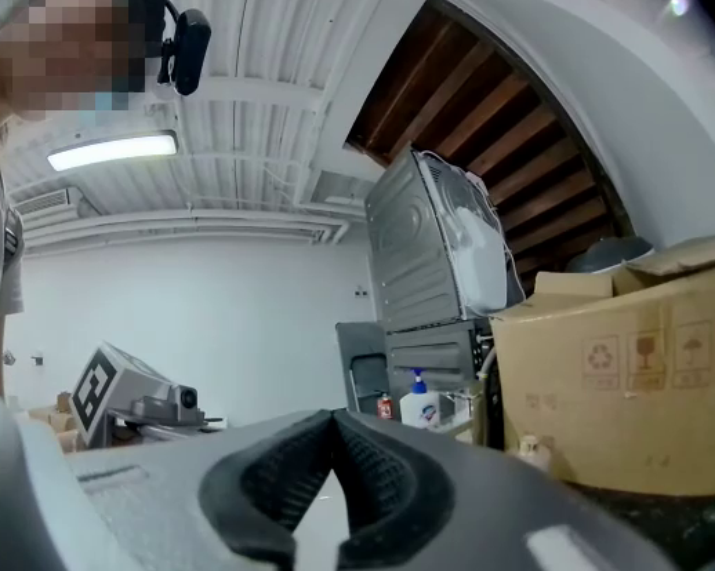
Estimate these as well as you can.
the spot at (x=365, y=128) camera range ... 162 centimetres
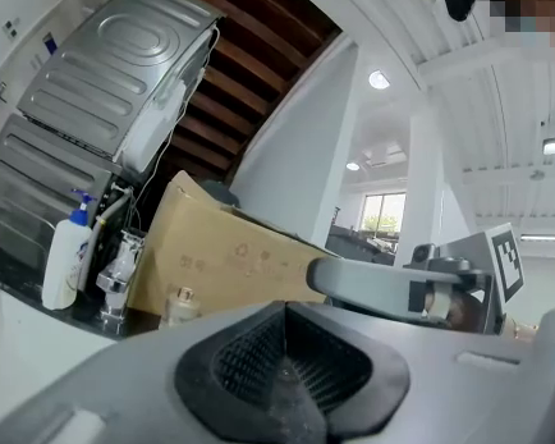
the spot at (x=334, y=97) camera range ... 112 centimetres
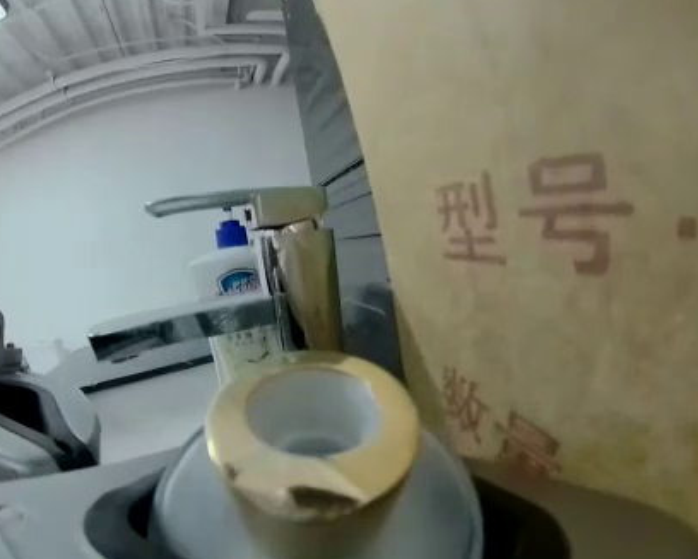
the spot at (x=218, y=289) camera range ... 22 centimetres
